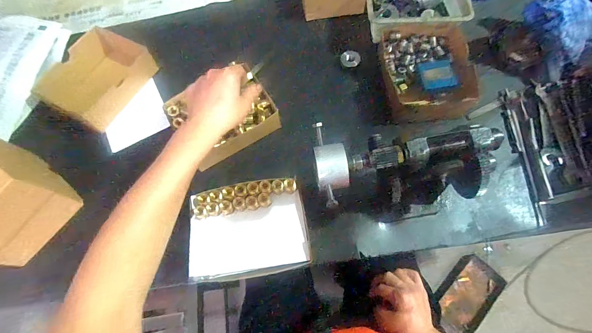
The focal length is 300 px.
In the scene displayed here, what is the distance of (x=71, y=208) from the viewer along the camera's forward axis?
1.472 ft

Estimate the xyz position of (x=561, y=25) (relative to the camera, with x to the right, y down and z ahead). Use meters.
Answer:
(0.418, -0.221, 0.465)

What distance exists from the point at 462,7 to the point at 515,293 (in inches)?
34.02

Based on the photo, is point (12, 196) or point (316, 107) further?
point (316, 107)

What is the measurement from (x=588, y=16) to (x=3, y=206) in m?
0.873

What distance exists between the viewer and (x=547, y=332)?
0.827m

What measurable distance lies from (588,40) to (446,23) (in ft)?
0.690

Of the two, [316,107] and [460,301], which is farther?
[460,301]

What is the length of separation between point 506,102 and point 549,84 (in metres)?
0.077

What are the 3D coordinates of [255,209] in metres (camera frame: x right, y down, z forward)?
(-0.057, 0.061, 0.413)

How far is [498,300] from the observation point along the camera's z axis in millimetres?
927

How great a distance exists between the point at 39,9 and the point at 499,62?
3.032 ft

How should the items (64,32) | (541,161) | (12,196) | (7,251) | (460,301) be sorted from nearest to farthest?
(12,196)
(7,251)
(541,161)
(64,32)
(460,301)

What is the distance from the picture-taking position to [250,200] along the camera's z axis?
15.77 inches

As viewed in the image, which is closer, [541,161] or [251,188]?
[251,188]

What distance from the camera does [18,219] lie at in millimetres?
385

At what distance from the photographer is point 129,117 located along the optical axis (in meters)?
0.541

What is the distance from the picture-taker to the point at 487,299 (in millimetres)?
929

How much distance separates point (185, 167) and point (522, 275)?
1.069 metres

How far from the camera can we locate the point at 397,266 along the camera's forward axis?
532 millimetres

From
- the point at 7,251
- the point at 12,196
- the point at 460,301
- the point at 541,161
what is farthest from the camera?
the point at 460,301

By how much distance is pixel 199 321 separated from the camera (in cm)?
63.3

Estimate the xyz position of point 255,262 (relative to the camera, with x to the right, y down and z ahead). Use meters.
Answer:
(-0.055, 0.131, 0.402)
